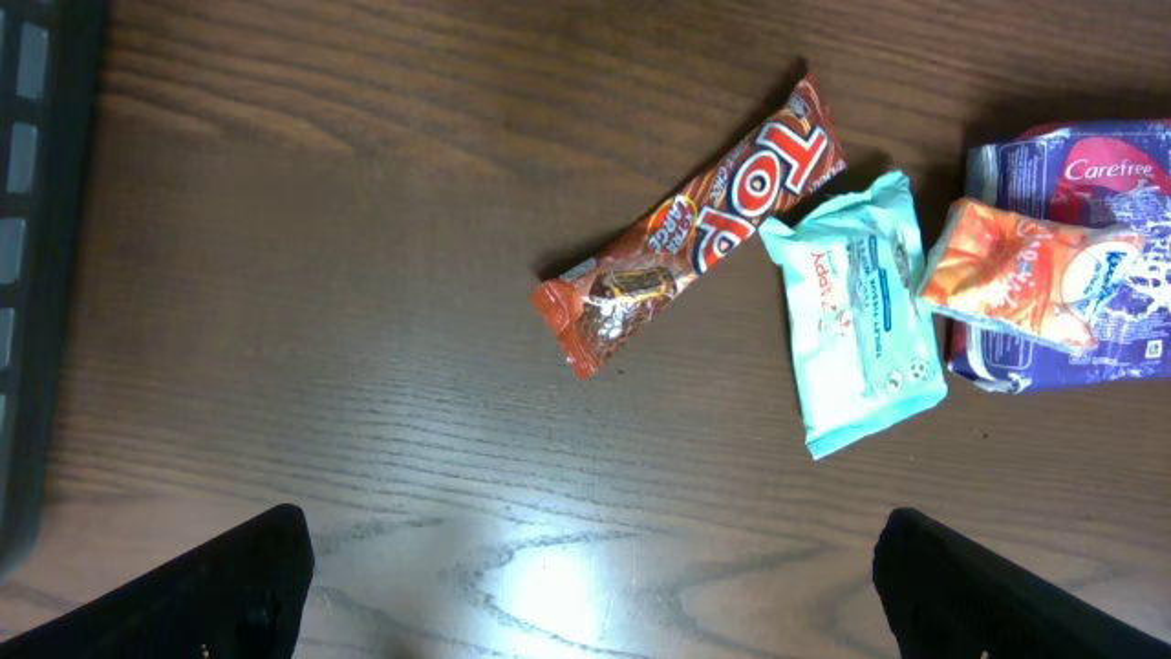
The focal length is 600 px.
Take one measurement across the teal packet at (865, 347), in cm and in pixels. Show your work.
Actual size ≈ 12.1 cm
Opposite edges: (832, 200), (884, 429)
Size in the image = √((884 - 832)² + (429 - 200)²) = 235 px
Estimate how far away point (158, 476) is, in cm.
29.7
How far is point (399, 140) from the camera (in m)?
0.29
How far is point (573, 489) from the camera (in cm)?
31.9
